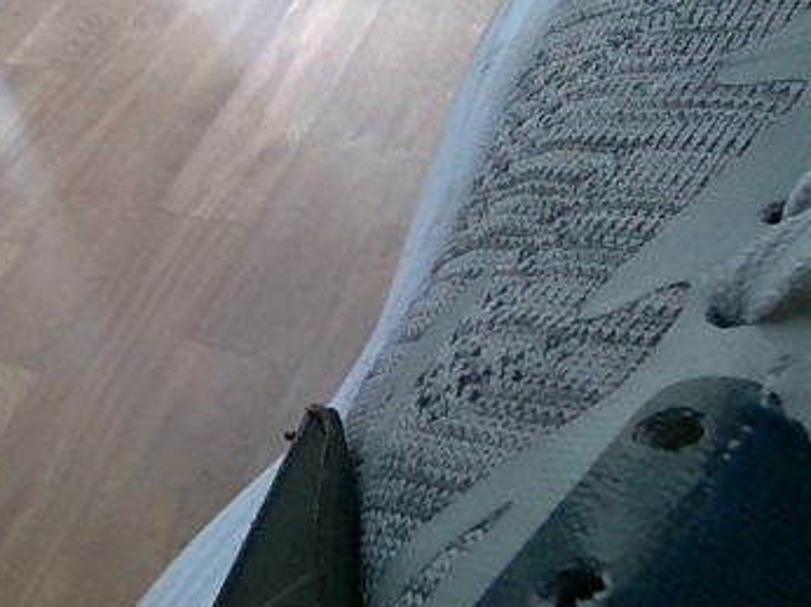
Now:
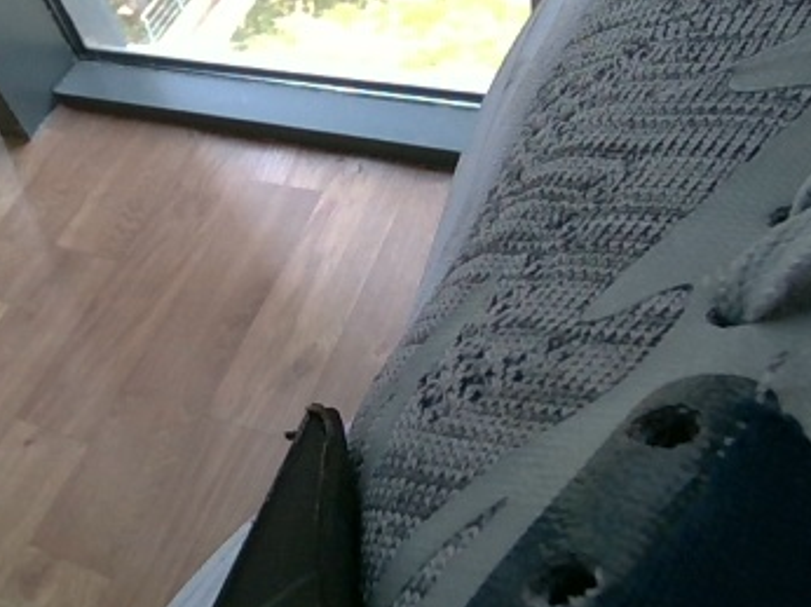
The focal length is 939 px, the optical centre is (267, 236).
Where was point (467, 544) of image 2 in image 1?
on the gripper
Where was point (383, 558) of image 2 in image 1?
on the gripper
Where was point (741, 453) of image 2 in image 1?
on the gripper
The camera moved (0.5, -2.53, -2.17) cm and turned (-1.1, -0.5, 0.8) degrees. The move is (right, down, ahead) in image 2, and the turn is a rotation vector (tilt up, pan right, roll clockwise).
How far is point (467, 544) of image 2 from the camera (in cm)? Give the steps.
In image 1: it moves with the camera, so can't triangulate
Depth by eye ≈ 7.5 cm
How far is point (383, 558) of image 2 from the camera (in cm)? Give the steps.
In image 1: it moves with the camera, so can't triangulate
Depth by eye ≈ 7.9 cm
